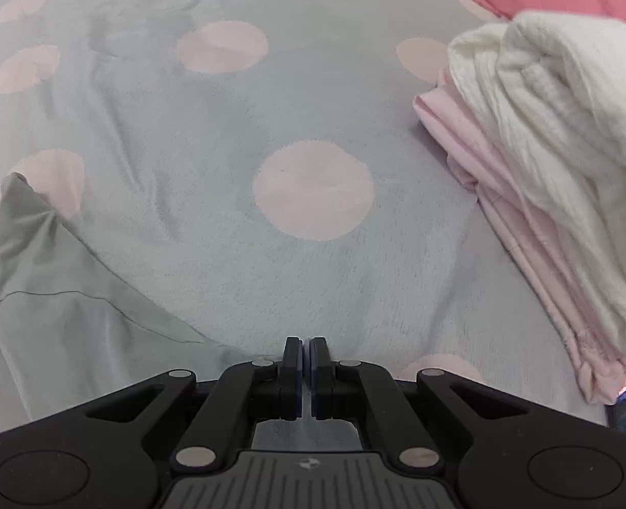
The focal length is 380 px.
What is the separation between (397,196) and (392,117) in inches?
2.63

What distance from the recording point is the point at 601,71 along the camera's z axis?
0.123 m

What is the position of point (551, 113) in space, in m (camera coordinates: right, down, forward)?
(0.125, -0.074, 0.161)

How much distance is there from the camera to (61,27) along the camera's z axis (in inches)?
9.78

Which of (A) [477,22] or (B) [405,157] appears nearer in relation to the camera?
(B) [405,157]

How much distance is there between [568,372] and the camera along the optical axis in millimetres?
200

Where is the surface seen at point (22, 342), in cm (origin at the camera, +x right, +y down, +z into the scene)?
(-14.9, 4.5, 14.9)

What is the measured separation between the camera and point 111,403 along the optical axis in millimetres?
73

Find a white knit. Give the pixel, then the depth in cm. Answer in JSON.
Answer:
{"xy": [587, 160], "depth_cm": 15.4}

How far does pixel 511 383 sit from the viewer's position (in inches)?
7.56

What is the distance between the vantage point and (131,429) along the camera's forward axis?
0.208 ft

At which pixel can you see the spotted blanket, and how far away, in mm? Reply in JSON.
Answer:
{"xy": [205, 145], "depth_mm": 219}

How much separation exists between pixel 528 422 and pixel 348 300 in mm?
134

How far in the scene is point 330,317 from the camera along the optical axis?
0.625ft

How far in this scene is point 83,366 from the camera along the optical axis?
15.3 centimetres

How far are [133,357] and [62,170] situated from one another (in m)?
0.130

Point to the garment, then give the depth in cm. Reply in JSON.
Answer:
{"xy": [52, 282], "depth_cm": 16.2}

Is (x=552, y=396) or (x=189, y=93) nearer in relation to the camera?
(x=552, y=396)

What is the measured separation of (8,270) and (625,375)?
0.374m

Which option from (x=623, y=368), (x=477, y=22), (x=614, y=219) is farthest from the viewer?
(x=477, y=22)
